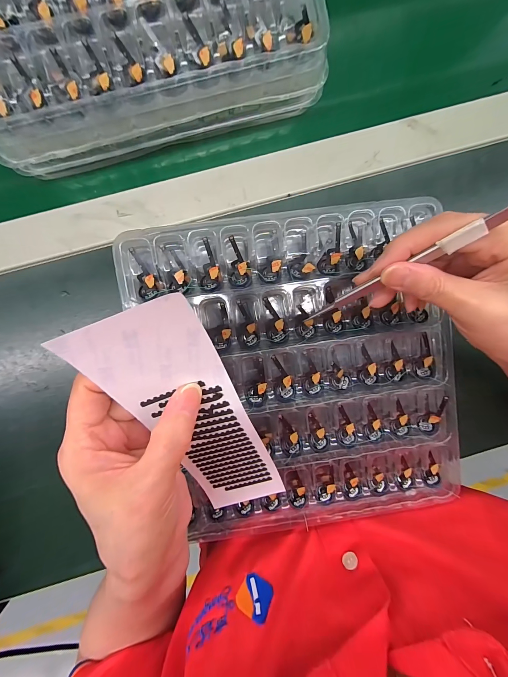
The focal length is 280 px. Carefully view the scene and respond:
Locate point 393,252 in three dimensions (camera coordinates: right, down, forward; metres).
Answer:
(0.084, -0.052, 0.171)

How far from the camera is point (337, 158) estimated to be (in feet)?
0.870

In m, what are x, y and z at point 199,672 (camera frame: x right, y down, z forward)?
(-0.034, 0.208, 0.177)

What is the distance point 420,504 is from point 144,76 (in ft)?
1.318

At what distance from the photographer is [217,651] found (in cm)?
18.3

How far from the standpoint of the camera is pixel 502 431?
12.31 inches

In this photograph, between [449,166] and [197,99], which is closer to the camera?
[197,99]

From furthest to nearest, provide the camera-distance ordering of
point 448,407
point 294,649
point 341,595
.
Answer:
point 448,407
point 341,595
point 294,649

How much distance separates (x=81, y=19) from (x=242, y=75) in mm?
113

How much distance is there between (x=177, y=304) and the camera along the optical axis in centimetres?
12.2

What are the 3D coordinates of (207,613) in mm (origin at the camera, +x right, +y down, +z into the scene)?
(-34, 201, 208)

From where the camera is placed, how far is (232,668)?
0.171 meters

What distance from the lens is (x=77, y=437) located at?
0.148 metres

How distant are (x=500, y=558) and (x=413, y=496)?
2.49 inches

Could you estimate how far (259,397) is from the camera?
240 mm

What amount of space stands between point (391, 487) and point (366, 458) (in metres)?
0.039

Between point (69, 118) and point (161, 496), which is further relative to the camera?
point (69, 118)

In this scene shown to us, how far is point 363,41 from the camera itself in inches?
21.64

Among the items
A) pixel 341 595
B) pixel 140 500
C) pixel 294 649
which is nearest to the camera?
pixel 140 500

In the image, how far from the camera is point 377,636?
0.523 ft

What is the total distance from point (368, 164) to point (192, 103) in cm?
16.0

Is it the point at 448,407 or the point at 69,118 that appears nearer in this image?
the point at 69,118

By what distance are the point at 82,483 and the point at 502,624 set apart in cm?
25.8
